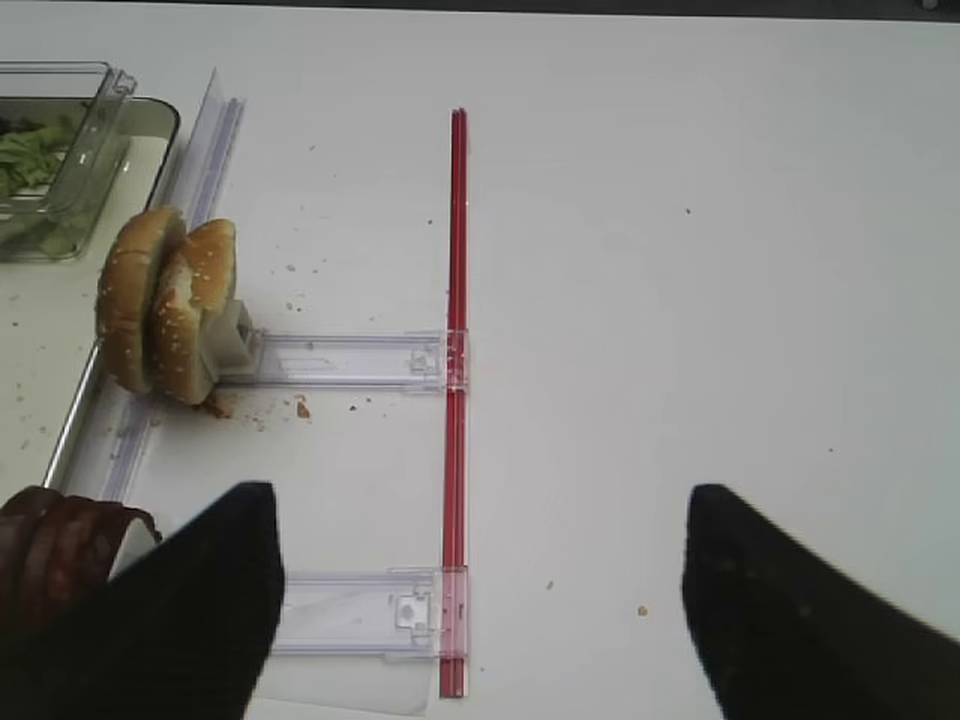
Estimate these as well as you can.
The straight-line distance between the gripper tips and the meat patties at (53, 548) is 22.4 cm.
